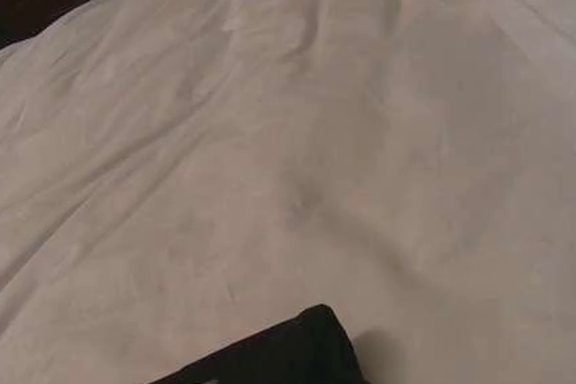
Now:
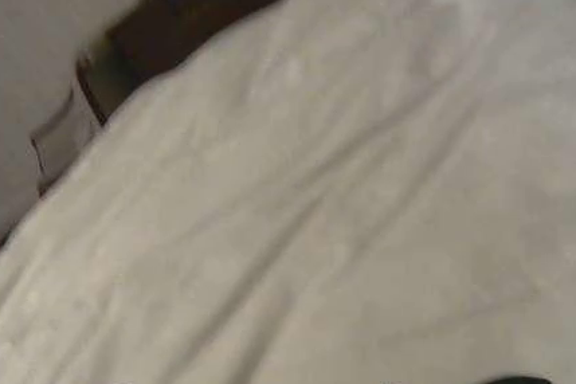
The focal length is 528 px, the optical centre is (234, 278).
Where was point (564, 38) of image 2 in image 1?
[263, 91]
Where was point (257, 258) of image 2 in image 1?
[22, 250]
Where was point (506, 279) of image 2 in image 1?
[150, 282]
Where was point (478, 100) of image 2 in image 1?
[204, 131]
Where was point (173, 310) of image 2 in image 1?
out of view
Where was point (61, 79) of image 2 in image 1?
out of view
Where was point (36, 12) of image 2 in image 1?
out of view
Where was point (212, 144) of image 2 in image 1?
[26, 134]
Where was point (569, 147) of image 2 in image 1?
[221, 185]
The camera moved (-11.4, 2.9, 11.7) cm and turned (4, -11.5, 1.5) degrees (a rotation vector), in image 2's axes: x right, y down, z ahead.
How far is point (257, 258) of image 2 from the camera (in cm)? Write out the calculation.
Match in image 1: (22, 250)
Lens distortion: small
Without the rotation = (22, 250) rotated by (-4, 11.5, -1.5) degrees = (137, 291)
Parallax in x = 137 - 257 = -120 px
Pixels from centre = 137 - 234 = -97 px
Depth = (focal length · move right - pixels from centre · move ahead) / parallax = (528 · (-11.4) - (-97) · 11.7) / (-120) = (-6019.2 - (-1134.9)) / (-120) = -4884.3 / (-120) = 40.7 cm
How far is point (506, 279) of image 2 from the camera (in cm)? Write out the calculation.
Match in image 1: (150, 282)
Lens distortion: small
Without the rotation = (150, 282) rotated by (-4, 11.5, -1.5) degrees = (257, 320)
Parallax in x = 257 - 506 = -249 px
Pixels from centre = 257 - 234 = 23 px
Depth = (focal length · move right - pixels from centre · move ahead) / parallax = (528 · (-11.4) - 23 · 11.7) / (-249) = (-6019.2 - 269.1) / (-249) = -6288.3 / (-249) = 25.3 cm
